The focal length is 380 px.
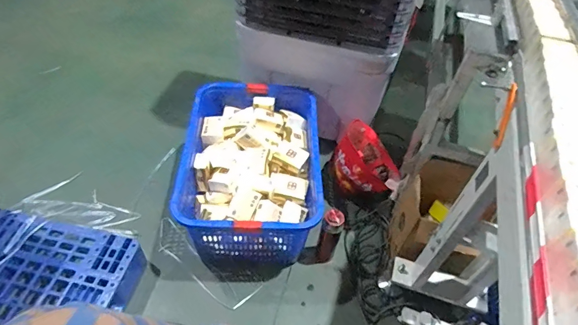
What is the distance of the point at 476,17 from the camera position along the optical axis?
1.11 m

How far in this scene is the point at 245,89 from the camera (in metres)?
1.61

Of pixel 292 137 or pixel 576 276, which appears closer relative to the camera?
pixel 576 276

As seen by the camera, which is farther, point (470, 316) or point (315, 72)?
point (315, 72)

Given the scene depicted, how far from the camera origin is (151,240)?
5.079ft

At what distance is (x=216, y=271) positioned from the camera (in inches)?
56.19

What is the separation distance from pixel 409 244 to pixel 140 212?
1.08 meters

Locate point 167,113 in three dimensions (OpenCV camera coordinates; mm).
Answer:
(-633, -257, 1993)

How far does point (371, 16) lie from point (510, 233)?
97.0cm

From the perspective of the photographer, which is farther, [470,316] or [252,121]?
[252,121]

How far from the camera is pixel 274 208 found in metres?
1.38

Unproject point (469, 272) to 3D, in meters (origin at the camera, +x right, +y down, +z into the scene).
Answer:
(0.614, 0.374, 1.295)

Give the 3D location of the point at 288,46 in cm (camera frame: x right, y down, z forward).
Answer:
(-0.1, -47.2, 154.9)

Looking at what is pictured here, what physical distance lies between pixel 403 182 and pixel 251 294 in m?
0.72

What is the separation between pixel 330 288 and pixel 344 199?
379 mm

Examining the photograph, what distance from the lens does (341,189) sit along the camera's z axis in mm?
1629

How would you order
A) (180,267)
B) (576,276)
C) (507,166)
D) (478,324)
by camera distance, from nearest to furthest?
(576,276) → (507,166) → (478,324) → (180,267)

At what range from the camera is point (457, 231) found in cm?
104.6

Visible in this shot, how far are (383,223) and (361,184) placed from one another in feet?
0.58

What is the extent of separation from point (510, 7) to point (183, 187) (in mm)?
1158

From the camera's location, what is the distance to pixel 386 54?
4.783ft

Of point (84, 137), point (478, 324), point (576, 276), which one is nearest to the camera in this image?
point (576, 276)

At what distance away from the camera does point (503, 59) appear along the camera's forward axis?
0.99 meters
